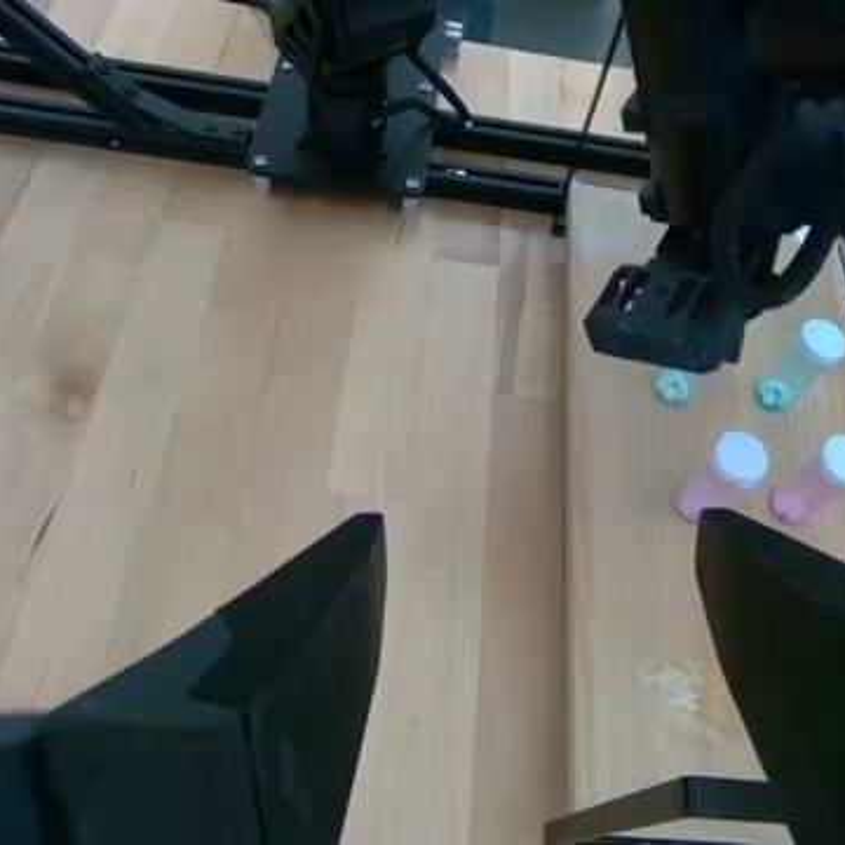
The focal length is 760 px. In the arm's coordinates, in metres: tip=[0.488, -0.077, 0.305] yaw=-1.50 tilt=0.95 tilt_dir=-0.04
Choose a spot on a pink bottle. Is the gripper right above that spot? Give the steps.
Pink bottle: pixel (733, 470)
Going straight down, the gripper lands at: (412, 801)
Error right in the image ≈ 0.139 m
Error up in the image ≈ 0.132 m
Image right, in the arm's axes = (cos(yaw), sin(yaw)) = (cos(-1.50), sin(-1.50)) = (0.071, -0.997)
Image up, in the arm's axes = (-sin(yaw), cos(yaw)) = (0.997, 0.071)
Move = error right × image right + error up × image up = 0.139 × (0.071, -0.997) + 0.132 × (0.997, 0.071) = (0.141, -0.129) m
Target = tip + move = (0.488, -0.077) + (0.141, -0.129) = (0.629, -0.206) m
Distance to move = √(0.141² + (-0.129)²) = 0.191 m
Lined up (within 0.02 m)? 0.191 ≥ 0.02, so no
